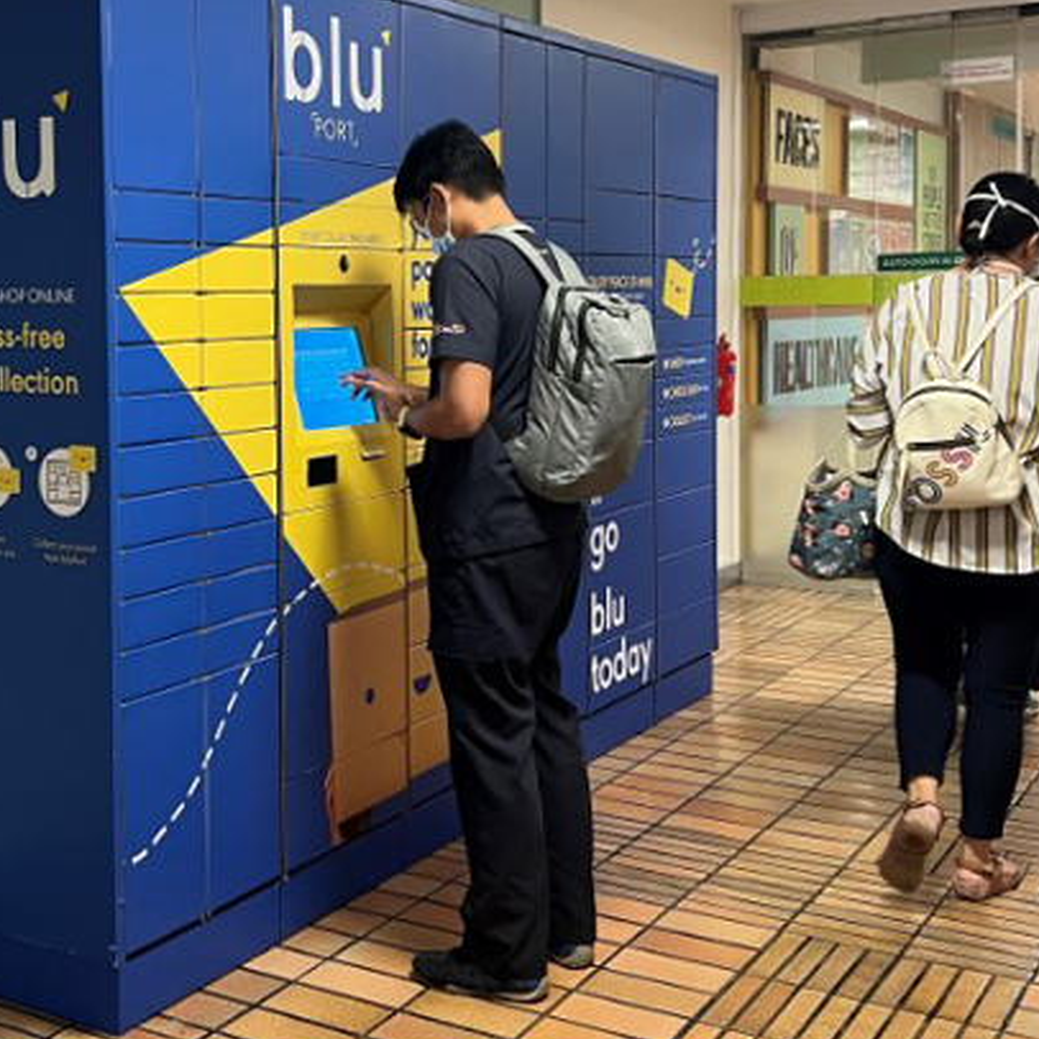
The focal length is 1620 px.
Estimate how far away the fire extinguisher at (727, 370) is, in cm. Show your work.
Opposite edges: (726, 335), (725, 418)
Real size: about 37.8 cm
Apparent size = sqrt((726 - 725)^2 + (418 - 335)^2) = 83 px
Distance from the camera = focal length * real size / apparent size = 1620 * 37.8 / 83 = 737.8 cm
